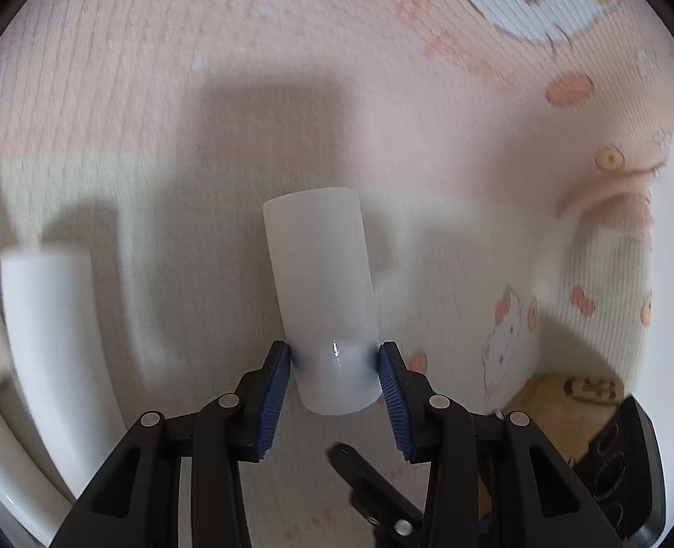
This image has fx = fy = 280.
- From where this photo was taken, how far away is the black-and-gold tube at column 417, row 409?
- not in this picture
